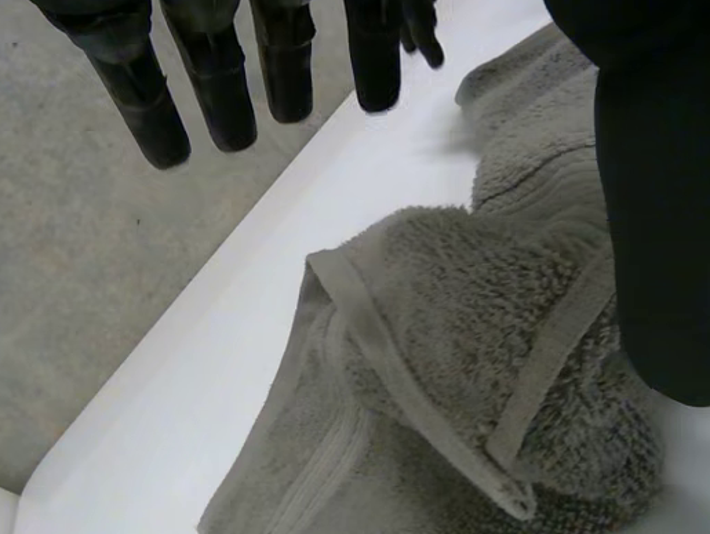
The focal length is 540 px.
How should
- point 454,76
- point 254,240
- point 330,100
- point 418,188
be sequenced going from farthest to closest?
point 330,100
point 254,240
point 454,76
point 418,188

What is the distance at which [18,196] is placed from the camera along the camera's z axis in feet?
2.15

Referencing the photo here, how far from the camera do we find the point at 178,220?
0.73 meters

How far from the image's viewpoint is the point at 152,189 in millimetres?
716

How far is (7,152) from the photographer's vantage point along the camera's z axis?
646mm

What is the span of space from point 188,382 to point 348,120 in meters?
0.40

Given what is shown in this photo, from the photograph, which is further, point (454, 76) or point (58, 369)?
point (58, 369)

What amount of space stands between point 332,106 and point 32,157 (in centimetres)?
39.0

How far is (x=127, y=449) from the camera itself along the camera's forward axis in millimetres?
540

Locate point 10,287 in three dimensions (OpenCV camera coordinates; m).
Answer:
(-0.409, 0.025, 0.664)

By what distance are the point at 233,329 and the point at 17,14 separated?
17.01 inches

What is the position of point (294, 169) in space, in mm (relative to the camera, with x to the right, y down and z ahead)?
(-83, -135, 763)

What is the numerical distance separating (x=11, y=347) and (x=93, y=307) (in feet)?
0.33

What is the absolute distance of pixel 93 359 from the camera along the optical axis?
2.343 ft

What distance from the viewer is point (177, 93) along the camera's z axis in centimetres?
71.0

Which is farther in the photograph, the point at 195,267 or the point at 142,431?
the point at 195,267

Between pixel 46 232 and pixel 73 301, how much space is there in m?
0.09

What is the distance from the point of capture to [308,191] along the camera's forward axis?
2.186 feet

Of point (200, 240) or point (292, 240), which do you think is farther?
point (200, 240)

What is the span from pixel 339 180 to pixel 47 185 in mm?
351

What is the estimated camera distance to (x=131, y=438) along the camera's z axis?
55.0cm

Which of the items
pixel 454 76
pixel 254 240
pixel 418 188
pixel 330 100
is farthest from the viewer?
pixel 330 100

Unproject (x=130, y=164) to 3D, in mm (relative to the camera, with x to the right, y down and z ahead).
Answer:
(-281, -128, 701)
